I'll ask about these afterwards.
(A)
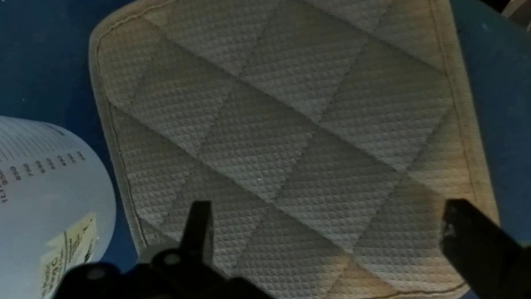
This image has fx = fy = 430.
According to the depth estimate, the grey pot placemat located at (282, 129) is 250 mm from the camera.
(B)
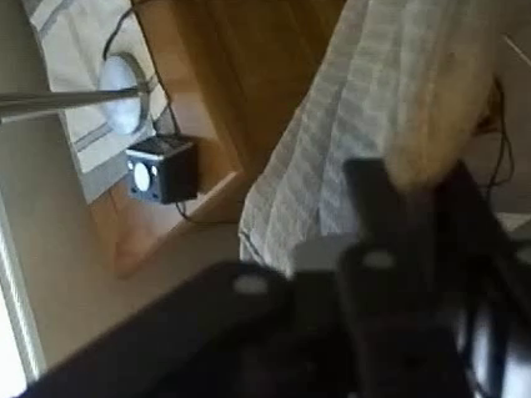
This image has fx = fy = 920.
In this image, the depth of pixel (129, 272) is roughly 1564 mm.
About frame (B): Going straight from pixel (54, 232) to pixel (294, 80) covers 514 mm.
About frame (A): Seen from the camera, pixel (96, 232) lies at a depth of 244 mm.
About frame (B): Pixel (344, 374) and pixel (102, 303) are 1515 mm apart.
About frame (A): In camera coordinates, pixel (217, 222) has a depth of 263 mm.
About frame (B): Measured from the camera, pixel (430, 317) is 110 mm away.
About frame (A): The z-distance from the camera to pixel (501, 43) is 228 mm.
